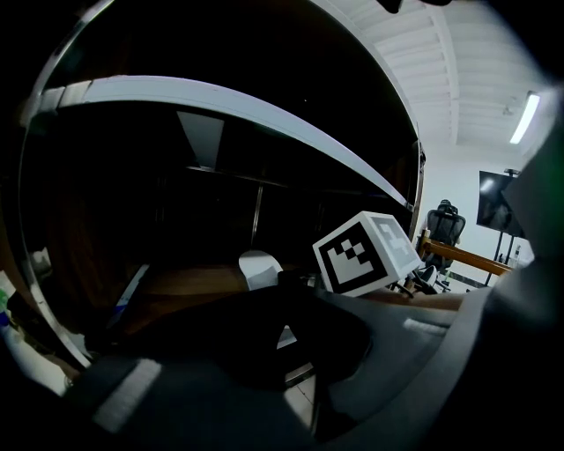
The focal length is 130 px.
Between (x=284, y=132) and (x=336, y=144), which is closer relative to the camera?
(x=284, y=132)

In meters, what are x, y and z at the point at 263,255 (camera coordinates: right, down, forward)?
(-0.064, 0.104, 0.426)

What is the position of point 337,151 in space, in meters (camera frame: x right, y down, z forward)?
(0.065, -0.085, 0.141)

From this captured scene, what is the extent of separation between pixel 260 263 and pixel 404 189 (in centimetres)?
54.2

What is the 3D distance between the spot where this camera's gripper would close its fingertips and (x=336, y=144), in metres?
0.159

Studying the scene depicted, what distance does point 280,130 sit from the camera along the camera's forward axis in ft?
0.342

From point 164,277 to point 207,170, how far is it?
1.128ft

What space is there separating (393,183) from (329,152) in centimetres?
44.5

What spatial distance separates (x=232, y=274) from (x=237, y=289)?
68mm

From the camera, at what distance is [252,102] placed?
3.40 inches

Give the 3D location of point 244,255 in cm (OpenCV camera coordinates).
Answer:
(-12.1, 10.1, 40.9)

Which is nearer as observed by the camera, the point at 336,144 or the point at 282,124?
the point at 282,124

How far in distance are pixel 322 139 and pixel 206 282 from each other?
1.181ft

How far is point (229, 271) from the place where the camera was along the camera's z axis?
352 mm

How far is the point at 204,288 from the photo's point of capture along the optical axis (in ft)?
0.846

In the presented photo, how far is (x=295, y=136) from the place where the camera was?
112 mm

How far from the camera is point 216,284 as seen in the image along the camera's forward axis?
11.12 inches

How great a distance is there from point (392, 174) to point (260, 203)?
0.528 meters

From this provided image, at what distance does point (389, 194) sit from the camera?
24.3 cm

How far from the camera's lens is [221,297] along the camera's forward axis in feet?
0.808

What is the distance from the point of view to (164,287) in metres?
0.216

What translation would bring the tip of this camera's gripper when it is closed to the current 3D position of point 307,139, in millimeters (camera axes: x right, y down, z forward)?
(17, -138, 9)
